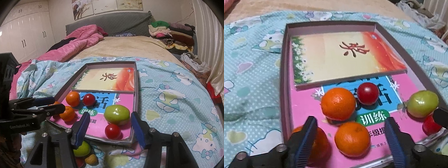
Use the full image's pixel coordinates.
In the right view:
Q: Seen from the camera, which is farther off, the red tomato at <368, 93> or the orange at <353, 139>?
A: The red tomato.
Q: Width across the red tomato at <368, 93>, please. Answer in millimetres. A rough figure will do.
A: 31 millimetres.
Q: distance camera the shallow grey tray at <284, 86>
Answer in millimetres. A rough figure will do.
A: 183 millimetres.
